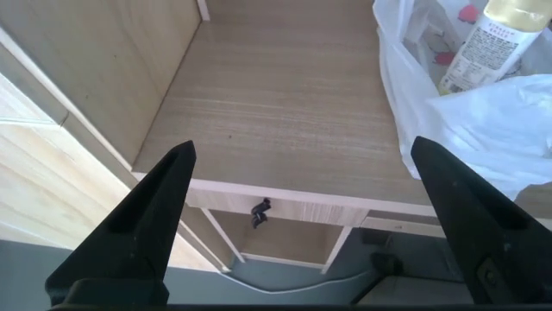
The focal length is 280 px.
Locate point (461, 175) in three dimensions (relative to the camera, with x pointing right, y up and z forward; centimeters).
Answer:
(6.4, -0.5, 9.8)

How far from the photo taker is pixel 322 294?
34.74 inches

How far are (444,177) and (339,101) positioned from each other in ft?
1.02

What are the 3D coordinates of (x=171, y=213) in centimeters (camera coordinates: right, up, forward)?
(-3.7, -1.9, 10.3)

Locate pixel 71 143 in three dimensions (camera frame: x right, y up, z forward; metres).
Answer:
(-0.204, 0.018, 0.285)

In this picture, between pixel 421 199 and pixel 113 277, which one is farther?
pixel 421 199

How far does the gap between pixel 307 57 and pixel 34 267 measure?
1115 mm

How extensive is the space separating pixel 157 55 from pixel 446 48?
1.395ft

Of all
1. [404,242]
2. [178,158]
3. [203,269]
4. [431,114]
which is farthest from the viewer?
[404,242]

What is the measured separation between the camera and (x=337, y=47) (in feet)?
1.51

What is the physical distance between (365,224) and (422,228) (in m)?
0.08

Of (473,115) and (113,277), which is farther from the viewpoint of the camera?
(473,115)

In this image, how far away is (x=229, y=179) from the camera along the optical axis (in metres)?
0.34

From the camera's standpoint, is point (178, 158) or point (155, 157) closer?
point (178, 158)

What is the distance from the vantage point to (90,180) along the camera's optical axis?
35.9 centimetres

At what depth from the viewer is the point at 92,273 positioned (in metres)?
0.07

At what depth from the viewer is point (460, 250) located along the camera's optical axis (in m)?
0.10

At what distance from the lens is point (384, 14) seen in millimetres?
346

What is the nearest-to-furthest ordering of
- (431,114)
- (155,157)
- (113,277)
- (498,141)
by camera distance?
(113,277), (498,141), (431,114), (155,157)

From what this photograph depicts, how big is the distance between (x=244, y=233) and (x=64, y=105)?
2.207 feet

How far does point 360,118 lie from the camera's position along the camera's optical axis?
0.38 m

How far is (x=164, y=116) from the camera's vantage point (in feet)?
1.30

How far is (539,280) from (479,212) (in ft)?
0.07
